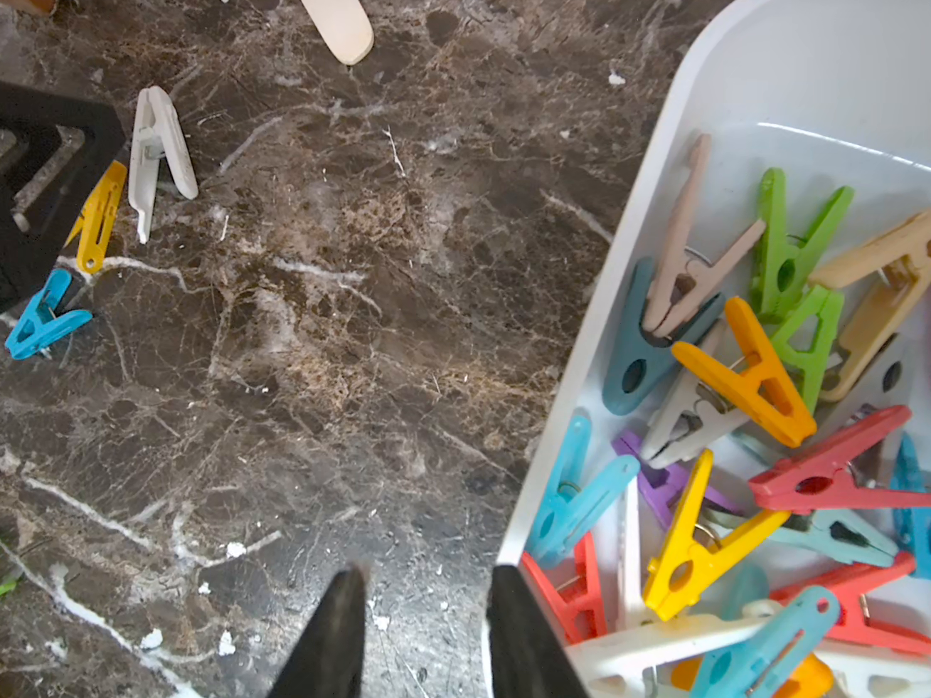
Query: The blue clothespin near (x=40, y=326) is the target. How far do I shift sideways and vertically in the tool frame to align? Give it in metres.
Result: It's 0.199 m to the left and 0.024 m down.
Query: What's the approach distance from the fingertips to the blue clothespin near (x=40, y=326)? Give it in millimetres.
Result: I'd say 155 mm.
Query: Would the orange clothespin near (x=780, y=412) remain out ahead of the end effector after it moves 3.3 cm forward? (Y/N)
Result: Y.
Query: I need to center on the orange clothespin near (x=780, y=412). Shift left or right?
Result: Easy: right.
